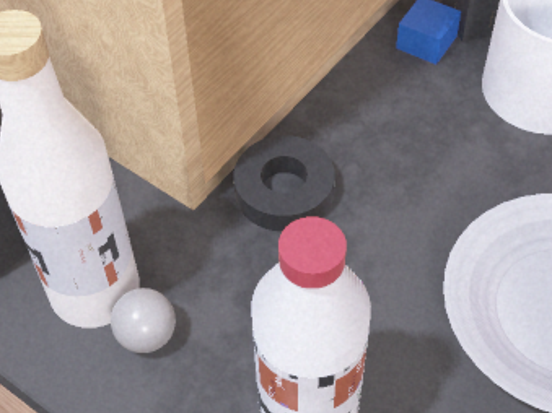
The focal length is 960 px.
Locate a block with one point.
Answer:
(429,30)

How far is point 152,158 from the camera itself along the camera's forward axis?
0.645 metres

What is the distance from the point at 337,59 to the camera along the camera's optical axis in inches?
29.00

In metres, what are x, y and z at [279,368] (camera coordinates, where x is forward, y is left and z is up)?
(0.470, -0.001, -0.079)

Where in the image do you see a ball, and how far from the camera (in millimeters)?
(142, 321), 568 millimeters

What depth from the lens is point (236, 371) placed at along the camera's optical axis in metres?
0.589

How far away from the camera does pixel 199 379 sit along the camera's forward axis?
586mm

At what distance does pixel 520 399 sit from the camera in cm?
55.5

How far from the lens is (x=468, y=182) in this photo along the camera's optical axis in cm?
67.0

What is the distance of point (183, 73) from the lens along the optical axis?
55.8cm

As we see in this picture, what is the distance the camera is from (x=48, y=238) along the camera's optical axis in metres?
0.524
